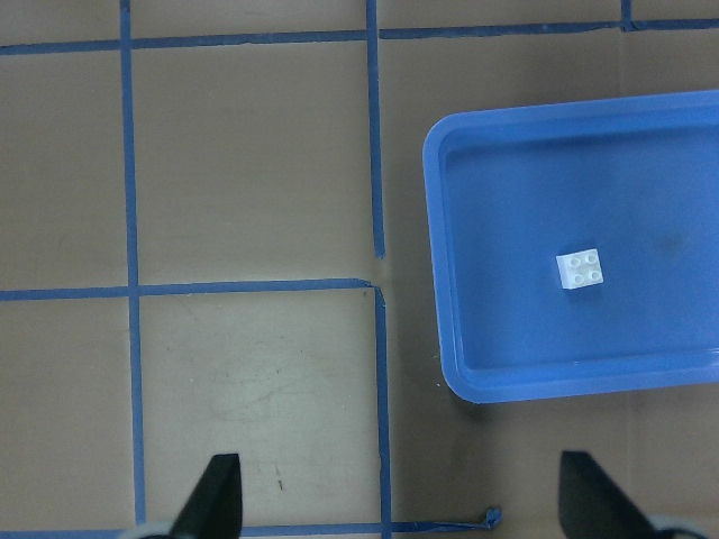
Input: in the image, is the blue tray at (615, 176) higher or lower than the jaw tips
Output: Higher
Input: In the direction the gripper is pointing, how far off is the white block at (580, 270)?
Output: 33.1 cm
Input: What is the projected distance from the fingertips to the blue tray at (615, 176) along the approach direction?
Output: 36.0 cm
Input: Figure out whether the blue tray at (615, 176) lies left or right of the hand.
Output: Right
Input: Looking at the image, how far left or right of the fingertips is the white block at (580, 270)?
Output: Right 18.8 cm
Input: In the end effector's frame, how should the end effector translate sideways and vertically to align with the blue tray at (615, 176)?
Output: Right 22.9 cm, then up 11.0 cm
